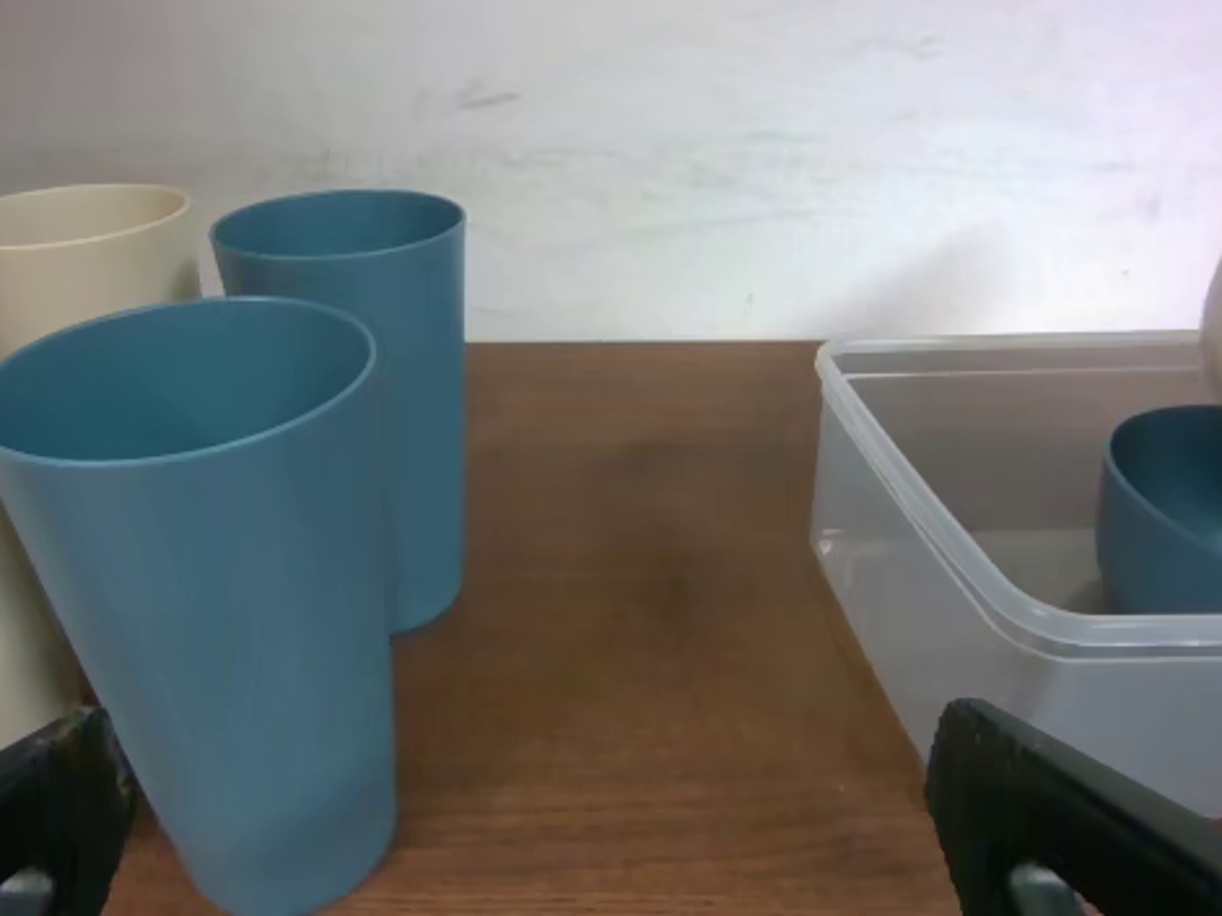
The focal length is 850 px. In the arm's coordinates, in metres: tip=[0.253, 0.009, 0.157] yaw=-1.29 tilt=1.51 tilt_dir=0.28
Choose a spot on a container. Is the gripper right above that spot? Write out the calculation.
Container: at (1205, 699)
Where the gripper would land: below the picture
Error right in the picture ≈ 0.185 m
Error up in the picture ≈ 0.102 m
Picture right, in the arm's axes = (cos(yaw), sin(yaw)) = (cos(-1.29), sin(-1.29)) = (0.277, -0.961)
Picture up, in the arm's axes = (-sin(yaw), cos(yaw)) = (0.961, 0.277)
Move = error right · picture right + error up · picture up = 0.185 · (0.277, -0.961) + 0.102 · (0.961, 0.277) = (0.149, -0.150) m
Target = tip + move = (0.253, 0.009) + (0.149, -0.150) = (0.402, -0.141) m
Distance to move = √(0.149² + (-0.150)²) = 0.211 m
Lined up (within 0.02 m)? 0.211 ≥ 0.02, so no
